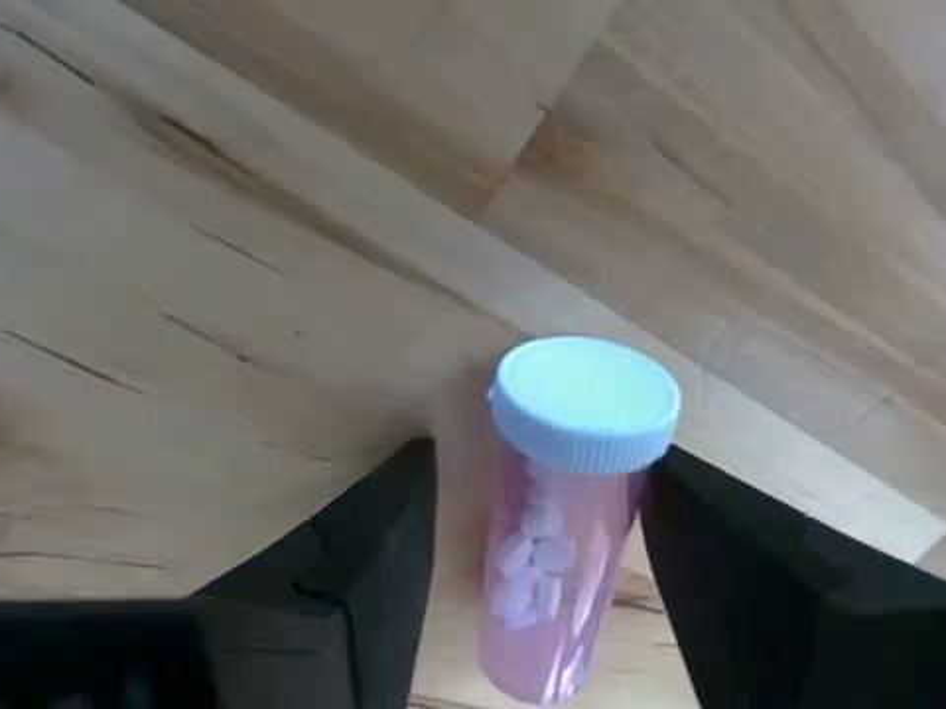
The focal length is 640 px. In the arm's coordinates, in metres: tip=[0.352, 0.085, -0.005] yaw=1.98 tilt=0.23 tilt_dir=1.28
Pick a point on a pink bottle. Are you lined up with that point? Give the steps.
Pink bottle: pixel (556, 516)
Going straight down, the gripper lands at: (549, 464)
Offset right in the picture ≈ -0.004 m
Offset up in the picture ≈ 0.006 m, after correcting for the viewing angle (in raw pixels, the point is below the landing spot)
Picture right, in the arm's axes = (cos(yaw), sin(yaw)) = (cos(1.98), sin(1.98)) = (-0.398, 0.917)
Picture up, in the arm's axes = (-sin(yaw), cos(yaw)) = (-0.917, -0.398)
Move = offset right × picture right + offset up × picture up = -0.004 × (-0.398, 0.917) + 0.006 × (-0.917, -0.398) = (-0.004, -0.006) m
New position = tip + move = (0.352, 0.085) + (-0.004, -0.006) = (0.348, 0.079) m
Distance to move = √((-0.004)² + (-0.006)²) = 0.007 m
Lined up (within 0.02 m)? 0.007 < 0.02, so yes
